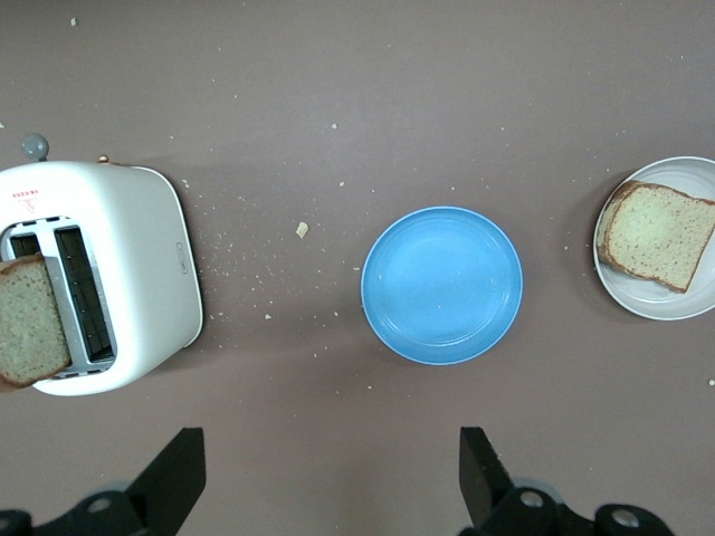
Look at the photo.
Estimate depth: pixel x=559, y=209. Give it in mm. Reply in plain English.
The distance from the camera to pixel x=559, y=209 is 539 mm.
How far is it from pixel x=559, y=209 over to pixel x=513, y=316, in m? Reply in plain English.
The segment joining pixel x=559, y=209 and pixel x=513, y=316 has a length of 0.146 m.
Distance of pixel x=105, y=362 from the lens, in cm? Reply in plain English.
The camera is separated from pixel x=105, y=362 by 41.1 cm.
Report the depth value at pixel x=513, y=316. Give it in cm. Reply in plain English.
The distance between the lens and pixel x=513, y=316 is 53.7 cm.
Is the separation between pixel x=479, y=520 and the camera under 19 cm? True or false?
true
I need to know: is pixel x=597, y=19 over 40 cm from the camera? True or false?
true
